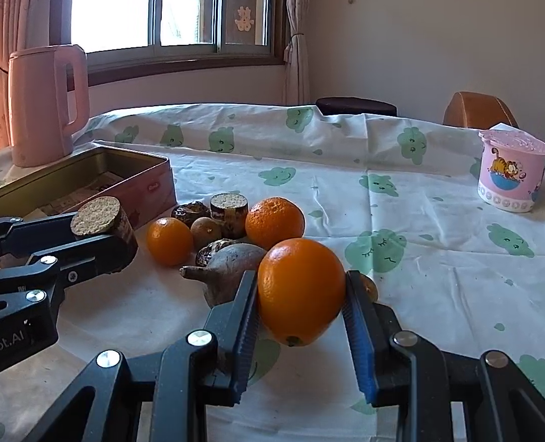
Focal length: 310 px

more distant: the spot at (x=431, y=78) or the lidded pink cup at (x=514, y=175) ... The spot at (x=431, y=78)
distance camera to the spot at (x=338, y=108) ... 76.2 inches
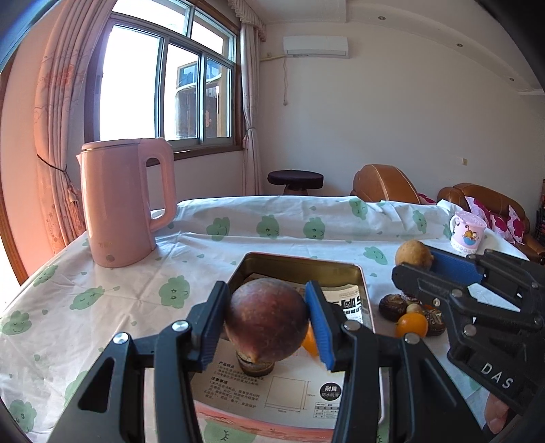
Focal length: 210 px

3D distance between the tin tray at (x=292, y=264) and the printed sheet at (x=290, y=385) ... 5.9 inches
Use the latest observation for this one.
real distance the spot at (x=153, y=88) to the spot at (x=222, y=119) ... 42.0 inches
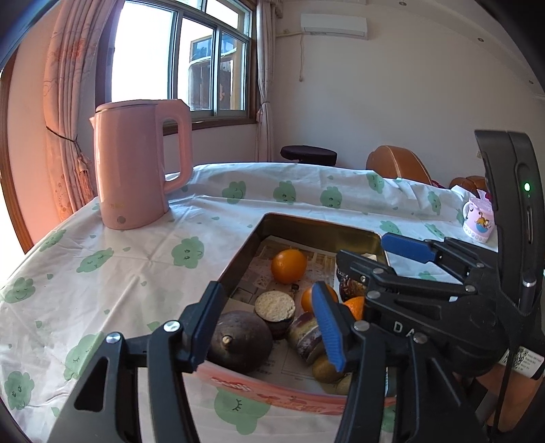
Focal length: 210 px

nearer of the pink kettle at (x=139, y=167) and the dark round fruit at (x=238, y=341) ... The dark round fruit
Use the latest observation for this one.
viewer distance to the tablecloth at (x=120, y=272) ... 8.3 inches
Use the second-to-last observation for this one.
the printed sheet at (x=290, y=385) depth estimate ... 5.7 inches
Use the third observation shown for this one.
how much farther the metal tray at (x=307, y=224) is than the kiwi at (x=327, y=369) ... 5.6 inches
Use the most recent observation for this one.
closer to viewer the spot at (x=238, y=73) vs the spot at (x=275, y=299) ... The spot at (x=275, y=299)
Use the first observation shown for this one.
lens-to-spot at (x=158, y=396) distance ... 2.2 inches
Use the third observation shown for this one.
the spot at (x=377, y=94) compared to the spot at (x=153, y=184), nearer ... The spot at (x=153, y=184)
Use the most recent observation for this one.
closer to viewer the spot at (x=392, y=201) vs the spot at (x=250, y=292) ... The spot at (x=250, y=292)
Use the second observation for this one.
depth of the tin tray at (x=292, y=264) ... 10.3 inches
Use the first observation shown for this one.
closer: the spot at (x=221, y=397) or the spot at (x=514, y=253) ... The spot at (x=221, y=397)
